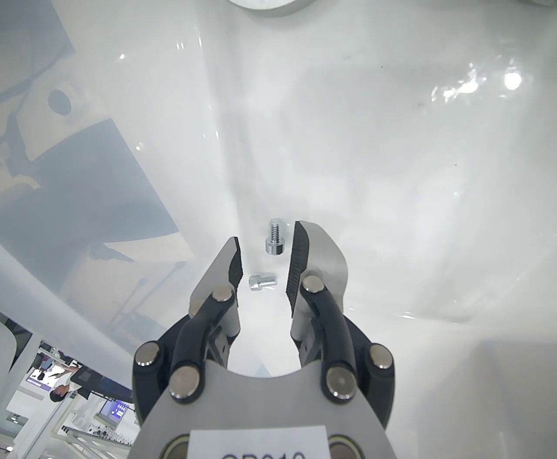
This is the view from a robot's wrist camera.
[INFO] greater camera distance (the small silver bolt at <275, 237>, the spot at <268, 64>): The small silver bolt at <275, 237>.
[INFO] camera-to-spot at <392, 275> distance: 5.4 inches.
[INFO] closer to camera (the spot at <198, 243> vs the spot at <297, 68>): The spot at <297, 68>.
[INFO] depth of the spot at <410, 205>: 4.1 inches.
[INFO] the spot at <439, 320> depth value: 6.0 inches.
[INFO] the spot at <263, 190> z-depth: 4.9 inches.
